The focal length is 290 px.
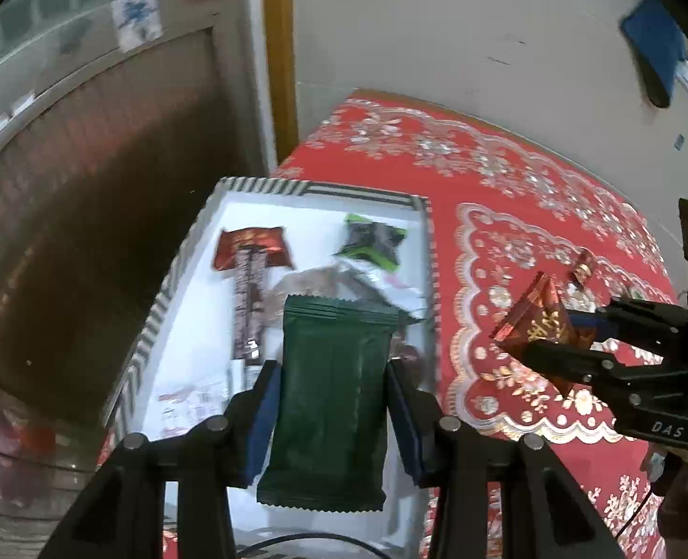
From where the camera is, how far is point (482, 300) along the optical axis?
0.874ft

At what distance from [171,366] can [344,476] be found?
182mm

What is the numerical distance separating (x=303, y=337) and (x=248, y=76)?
0.627 metres

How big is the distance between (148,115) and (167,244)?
0.237 m

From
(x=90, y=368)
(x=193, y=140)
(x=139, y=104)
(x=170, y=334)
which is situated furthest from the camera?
(x=193, y=140)

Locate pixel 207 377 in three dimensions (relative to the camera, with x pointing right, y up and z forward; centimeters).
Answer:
(-10.7, -7.6, 20.2)

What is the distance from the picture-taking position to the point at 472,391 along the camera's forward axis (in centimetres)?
21.5

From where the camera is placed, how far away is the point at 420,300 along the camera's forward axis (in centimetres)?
20.0

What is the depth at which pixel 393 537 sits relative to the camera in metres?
0.145

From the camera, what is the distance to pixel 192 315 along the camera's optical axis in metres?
0.234

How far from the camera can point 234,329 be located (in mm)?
210

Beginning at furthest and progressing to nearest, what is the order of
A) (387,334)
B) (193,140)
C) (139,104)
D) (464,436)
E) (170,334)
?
(193,140), (139,104), (170,334), (387,334), (464,436)

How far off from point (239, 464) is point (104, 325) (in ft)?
1.433

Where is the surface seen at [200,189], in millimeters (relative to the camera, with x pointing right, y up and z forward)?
(-278, 180, 501)

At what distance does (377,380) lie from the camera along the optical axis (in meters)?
0.116

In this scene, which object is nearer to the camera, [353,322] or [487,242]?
[353,322]

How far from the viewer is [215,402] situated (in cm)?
18.5

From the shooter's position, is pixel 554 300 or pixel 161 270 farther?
pixel 161 270

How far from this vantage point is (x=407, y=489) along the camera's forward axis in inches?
6.57

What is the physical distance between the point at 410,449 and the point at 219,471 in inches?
2.14

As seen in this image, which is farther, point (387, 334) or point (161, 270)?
point (161, 270)

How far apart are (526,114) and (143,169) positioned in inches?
30.25

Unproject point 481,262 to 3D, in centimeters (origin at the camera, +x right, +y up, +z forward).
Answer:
(15.0, 1.9, 29.3)
